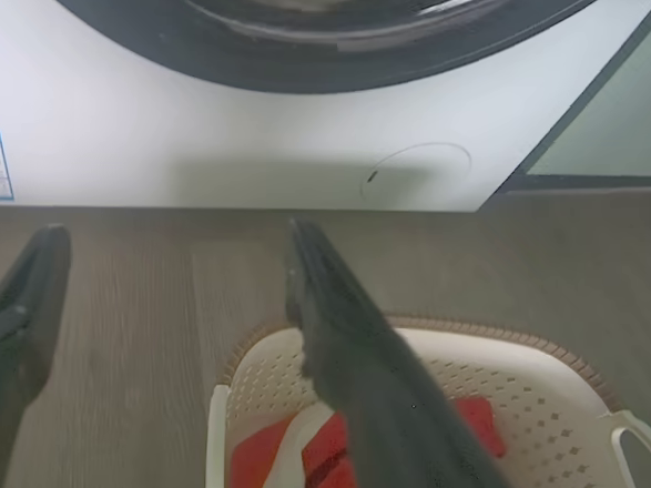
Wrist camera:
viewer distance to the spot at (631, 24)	487 millimetres
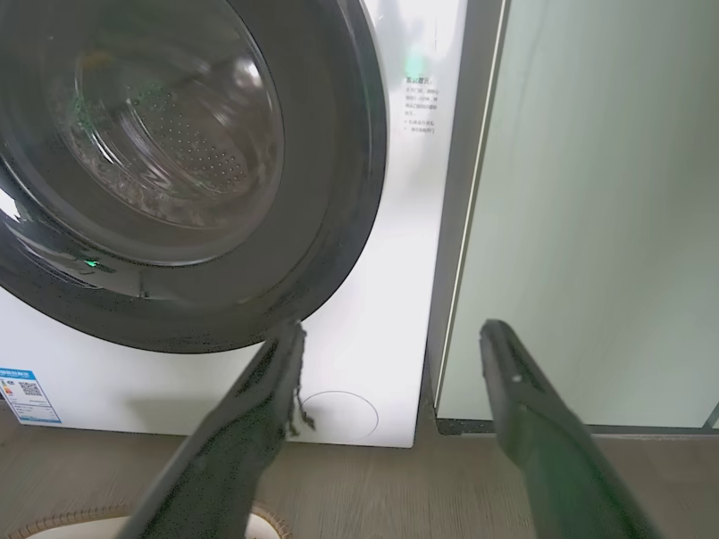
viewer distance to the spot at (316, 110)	382 millimetres
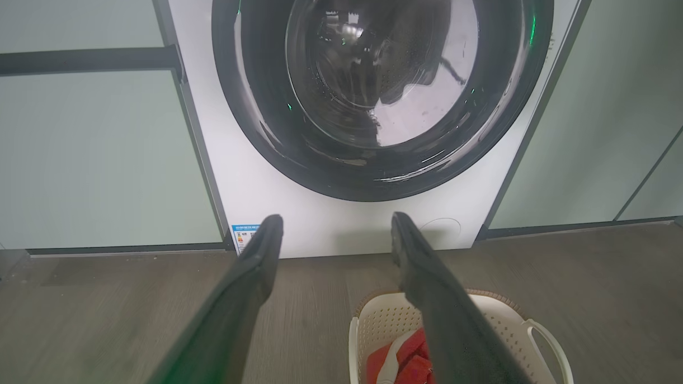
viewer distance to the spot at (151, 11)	350 millimetres
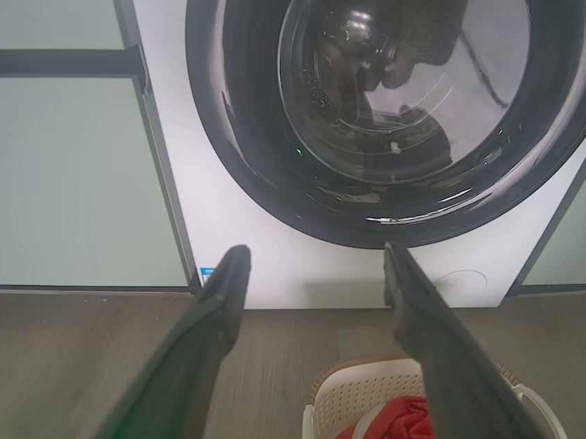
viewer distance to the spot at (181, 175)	481 millimetres
